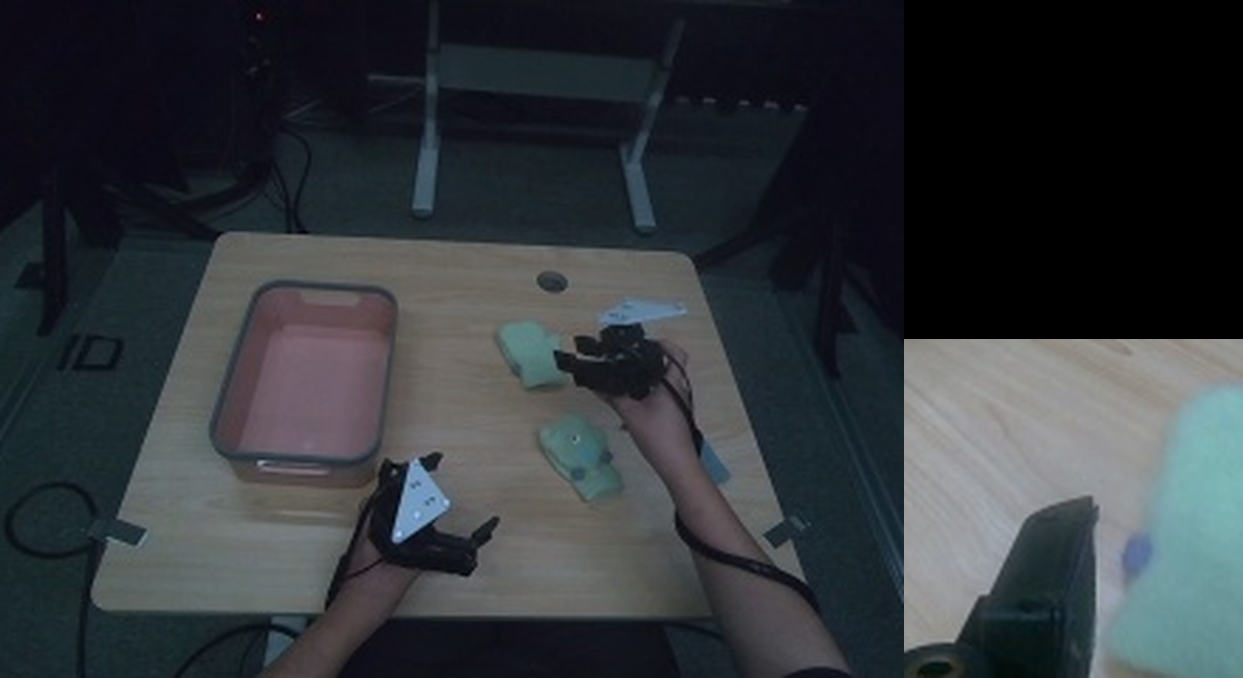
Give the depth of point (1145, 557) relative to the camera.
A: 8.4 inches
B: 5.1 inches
A
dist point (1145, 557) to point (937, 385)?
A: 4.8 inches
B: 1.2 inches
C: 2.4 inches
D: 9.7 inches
A
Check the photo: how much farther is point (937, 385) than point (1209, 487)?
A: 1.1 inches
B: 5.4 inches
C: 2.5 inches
C
